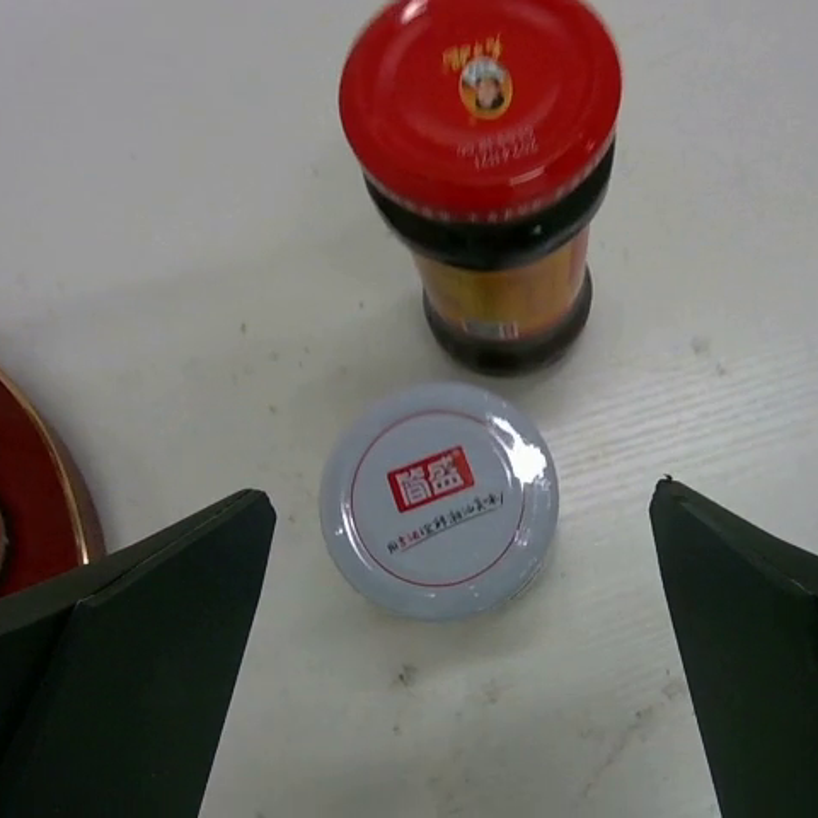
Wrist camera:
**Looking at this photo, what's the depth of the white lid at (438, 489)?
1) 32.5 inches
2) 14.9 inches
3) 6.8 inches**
3

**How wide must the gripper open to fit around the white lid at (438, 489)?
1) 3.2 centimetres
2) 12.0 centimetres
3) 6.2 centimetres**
3

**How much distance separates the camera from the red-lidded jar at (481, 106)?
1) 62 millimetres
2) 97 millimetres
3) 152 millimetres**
3

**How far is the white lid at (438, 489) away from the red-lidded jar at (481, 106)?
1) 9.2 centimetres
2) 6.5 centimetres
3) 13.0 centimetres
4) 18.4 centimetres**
1

